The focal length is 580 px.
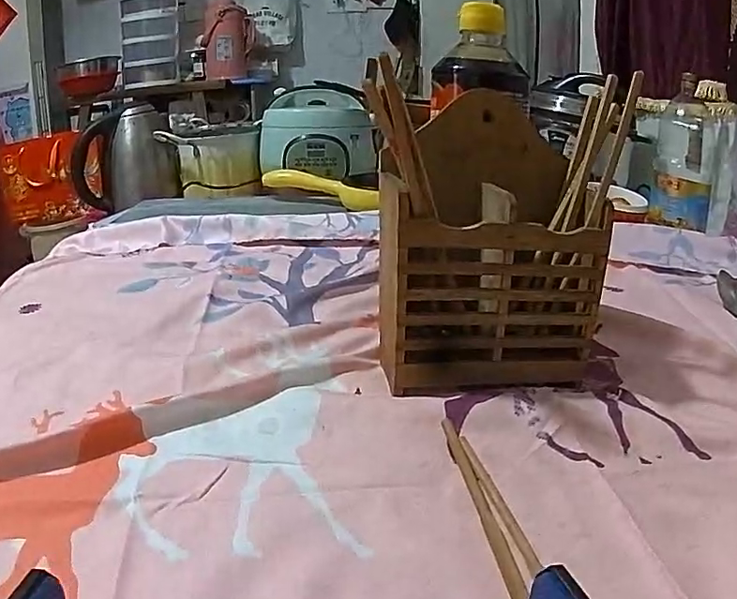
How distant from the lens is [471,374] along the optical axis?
1.239 ft

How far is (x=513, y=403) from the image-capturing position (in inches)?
13.92

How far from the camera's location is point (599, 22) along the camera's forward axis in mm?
1118

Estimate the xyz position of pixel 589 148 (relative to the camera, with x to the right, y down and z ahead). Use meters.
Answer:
(0.154, -0.110, 0.375)

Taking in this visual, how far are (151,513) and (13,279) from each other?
0.47 meters

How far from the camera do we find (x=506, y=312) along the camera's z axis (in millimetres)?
365

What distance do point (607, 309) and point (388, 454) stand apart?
11.56 inches

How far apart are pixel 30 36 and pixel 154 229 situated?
201.1cm

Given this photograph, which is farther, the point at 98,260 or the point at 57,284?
the point at 98,260

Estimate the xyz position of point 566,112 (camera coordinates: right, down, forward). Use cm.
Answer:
(38.2, -37.0, 102.8)

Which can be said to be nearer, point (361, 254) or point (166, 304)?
point (166, 304)

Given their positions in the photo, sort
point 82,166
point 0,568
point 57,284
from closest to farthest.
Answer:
point 0,568, point 57,284, point 82,166

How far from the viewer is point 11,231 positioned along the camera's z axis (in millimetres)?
1882

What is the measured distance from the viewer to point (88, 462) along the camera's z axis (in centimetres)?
28.8

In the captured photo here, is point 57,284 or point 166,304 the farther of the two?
point 57,284

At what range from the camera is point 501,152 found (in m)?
0.39

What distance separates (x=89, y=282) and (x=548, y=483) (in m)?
0.49

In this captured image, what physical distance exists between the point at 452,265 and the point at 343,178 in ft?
2.25

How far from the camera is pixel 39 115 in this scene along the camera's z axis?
2110mm

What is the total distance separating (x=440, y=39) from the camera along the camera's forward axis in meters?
2.27

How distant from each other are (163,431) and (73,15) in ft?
8.79

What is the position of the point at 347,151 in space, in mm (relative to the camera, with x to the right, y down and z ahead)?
(-33, -265, 1007)

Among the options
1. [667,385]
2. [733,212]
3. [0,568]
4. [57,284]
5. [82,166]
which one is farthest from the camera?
[82,166]
